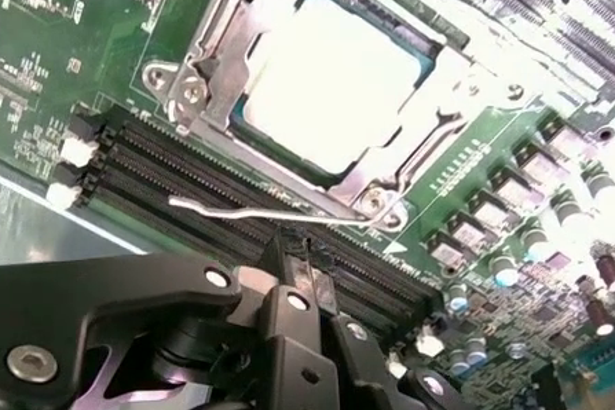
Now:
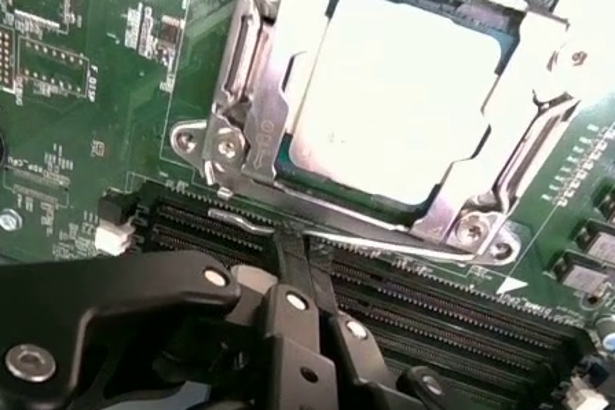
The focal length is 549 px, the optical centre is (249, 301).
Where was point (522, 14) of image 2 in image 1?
[441, 46]
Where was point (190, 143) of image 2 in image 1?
[159, 80]
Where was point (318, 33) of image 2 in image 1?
[285, 19]
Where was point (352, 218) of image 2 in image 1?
[284, 173]
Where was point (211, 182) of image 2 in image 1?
[172, 119]
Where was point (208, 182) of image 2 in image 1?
[170, 118]
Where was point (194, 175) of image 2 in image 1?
[158, 108]
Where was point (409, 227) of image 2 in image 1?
[326, 190]
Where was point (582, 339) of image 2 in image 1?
[436, 298]
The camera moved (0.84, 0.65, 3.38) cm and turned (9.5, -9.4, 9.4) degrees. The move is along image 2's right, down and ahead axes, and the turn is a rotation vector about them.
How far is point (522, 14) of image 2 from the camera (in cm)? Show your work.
Match in image 1: (441, 46)
Lens distortion: small
Corrected for the turn = (441, 46) rotated by (-9.5, 9.4, -9.4) degrees = (494, 102)
Parallax in y = 102 - 14 = 88 px
Pixels from centre = 102 - 301 = -199 px
Depth = (focal length × move down - pixels from centre × move ahead) / parallax = (549 × 0.65 - (-199) × 3.38) / 88 = (356.85 - (-672.62)) / 88 = 1029.47 / 88 = 11.7 cm
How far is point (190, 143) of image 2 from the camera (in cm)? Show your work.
Match in image 1: (159, 80)
Lens distortion: small
Corrected for the turn = (159, 80) rotated by (-9.5, 9.4, -9.4) degrees = (226, 192)
Parallax in y = 192 - 143 = 49 px
Pixels from centre = 192 - 301 = -109 px
Depth = (focal length × move down - pixels from centre × move ahead) / parallax = (549 × 0.65 - (-109) × 3.38) / 49 = (356.85 - (-368.42)) / 49 = 725.27 / 49 = 14.8 cm
